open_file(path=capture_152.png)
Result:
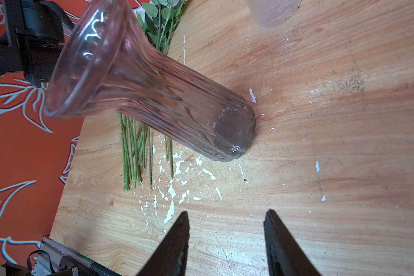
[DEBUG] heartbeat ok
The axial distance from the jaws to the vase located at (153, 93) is 7 cm.
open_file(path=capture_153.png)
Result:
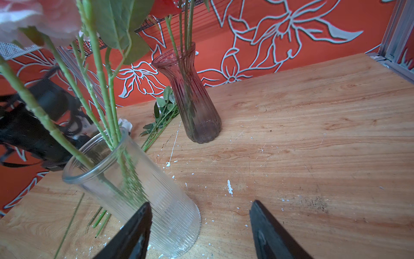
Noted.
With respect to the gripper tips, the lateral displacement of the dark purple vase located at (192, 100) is 2 cm left.
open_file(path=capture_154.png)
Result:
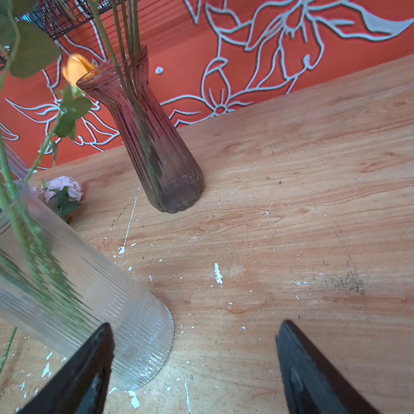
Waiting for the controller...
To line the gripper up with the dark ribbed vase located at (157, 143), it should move 5 cm left and 1 cm up.
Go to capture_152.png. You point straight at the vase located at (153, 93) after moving 6 cm left and 4 cm up.
